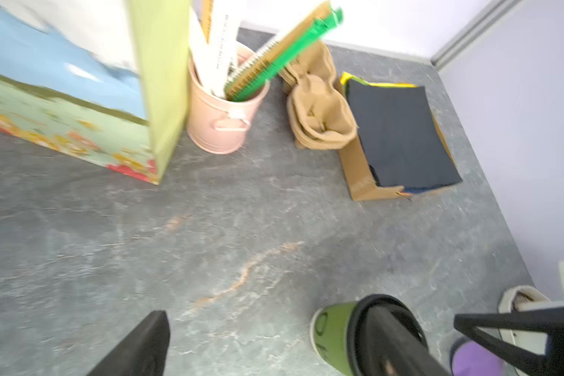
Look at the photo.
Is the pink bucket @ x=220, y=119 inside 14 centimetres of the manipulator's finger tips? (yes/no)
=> No
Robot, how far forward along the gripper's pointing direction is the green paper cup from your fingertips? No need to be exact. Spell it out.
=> Twelve centimetres
